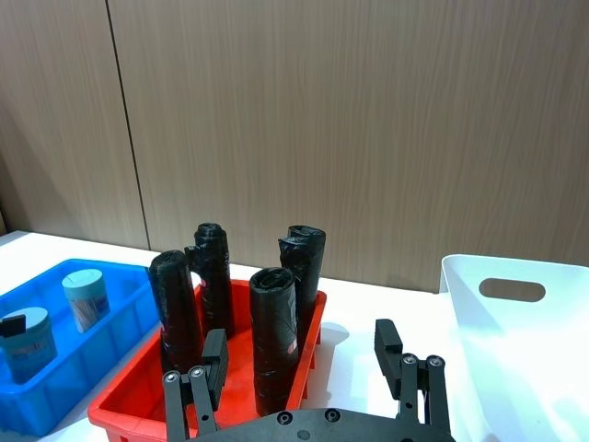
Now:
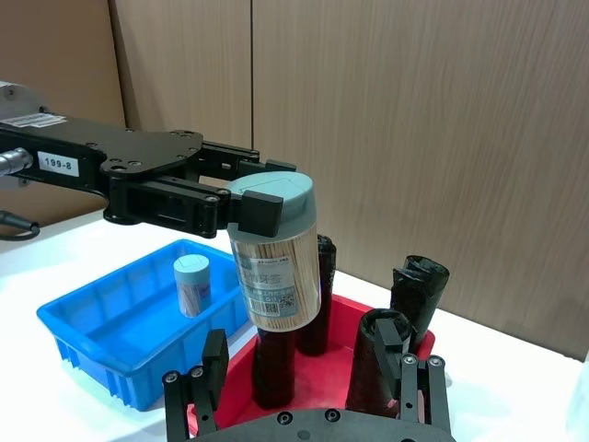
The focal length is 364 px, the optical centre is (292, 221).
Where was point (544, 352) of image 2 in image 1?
[418, 295]
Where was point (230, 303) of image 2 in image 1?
[131, 307]
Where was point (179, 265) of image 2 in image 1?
[68, 282]
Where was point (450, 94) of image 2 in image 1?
[307, 87]
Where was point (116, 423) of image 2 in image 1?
out of view
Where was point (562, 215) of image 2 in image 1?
[409, 178]
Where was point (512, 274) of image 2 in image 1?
[383, 235]
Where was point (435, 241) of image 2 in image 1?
[319, 219]
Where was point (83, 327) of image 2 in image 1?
out of view
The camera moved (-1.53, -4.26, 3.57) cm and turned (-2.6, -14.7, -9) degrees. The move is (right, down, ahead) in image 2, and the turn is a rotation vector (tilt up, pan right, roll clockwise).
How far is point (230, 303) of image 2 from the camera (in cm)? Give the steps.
Same point in image 1: (131, 307)
Lens distortion: small
With the camera's turn undone = (131, 307) rotated by (2.6, 14.7, 9) degrees = (225, 267)
Shift in y = 267 - 303 = -36 px
Pixels from centre = 267 - 221 = 46 px
Depth = (focal length * move down - pixels from centre * move ahead) / shift = (364 * (-4.26) - 46 * 3.57) / (-36) = (-1550.64 - 164.22) / (-36) = -1714.86 / (-36) = 47.6 cm
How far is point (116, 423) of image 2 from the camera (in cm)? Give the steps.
Same point in image 1: out of view, so can't triangulate
Depth by eye ≈ 37.8 cm
